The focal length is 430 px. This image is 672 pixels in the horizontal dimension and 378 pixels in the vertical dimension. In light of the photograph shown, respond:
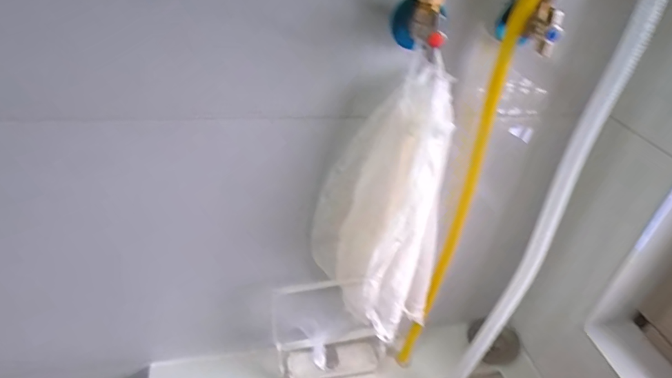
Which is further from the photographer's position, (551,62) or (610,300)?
(610,300)

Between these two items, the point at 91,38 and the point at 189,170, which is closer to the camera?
the point at 91,38

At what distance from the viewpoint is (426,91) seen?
15.20 inches

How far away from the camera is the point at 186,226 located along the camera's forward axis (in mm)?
567

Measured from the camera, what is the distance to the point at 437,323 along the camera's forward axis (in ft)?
2.340

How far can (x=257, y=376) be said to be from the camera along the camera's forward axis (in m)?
0.612

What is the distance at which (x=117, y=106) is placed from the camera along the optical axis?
0.357 m

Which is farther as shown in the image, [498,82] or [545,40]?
[498,82]

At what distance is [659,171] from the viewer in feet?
1.487

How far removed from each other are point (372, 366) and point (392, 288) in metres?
0.181

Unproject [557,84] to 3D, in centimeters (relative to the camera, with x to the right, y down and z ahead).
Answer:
(24.6, -11.6, 47.6)

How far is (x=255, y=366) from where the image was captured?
24.44 inches

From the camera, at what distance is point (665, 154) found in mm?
445

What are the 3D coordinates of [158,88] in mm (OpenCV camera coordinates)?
(-146, -83, 351)

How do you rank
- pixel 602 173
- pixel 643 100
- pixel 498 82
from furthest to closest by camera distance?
pixel 602 173 → pixel 643 100 → pixel 498 82

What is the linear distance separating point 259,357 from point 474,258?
0.343 meters

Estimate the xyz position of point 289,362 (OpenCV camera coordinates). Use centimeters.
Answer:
(-6.8, 25.1, 62.2)

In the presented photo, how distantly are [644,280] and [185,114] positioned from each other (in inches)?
22.87

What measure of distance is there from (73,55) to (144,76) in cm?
6.2

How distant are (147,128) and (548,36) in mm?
369

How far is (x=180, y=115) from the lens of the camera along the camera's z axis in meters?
0.406

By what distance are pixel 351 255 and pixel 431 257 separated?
0.106 metres

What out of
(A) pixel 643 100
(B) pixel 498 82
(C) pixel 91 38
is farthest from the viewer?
(A) pixel 643 100
